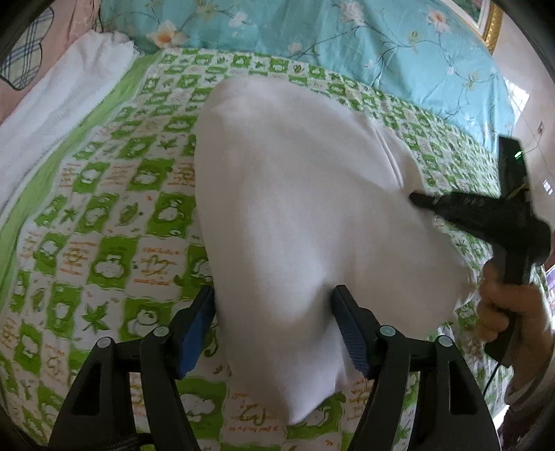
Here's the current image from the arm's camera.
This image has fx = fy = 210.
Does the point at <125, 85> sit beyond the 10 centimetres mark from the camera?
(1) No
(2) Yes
2
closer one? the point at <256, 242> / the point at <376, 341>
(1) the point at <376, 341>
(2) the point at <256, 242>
1
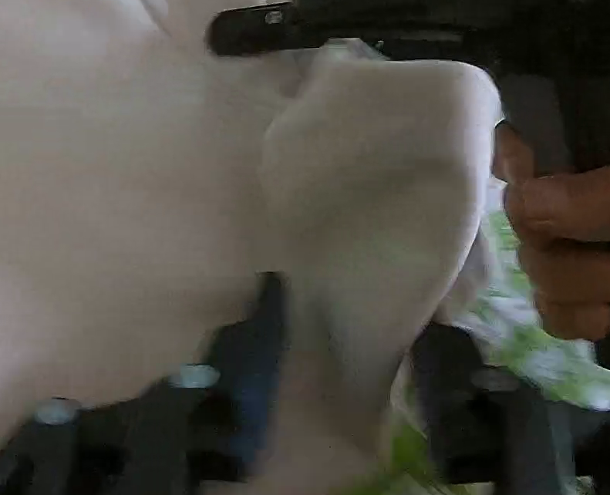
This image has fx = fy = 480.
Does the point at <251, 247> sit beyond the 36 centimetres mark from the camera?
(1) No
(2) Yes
1
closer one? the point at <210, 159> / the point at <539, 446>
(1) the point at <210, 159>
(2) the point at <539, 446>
2
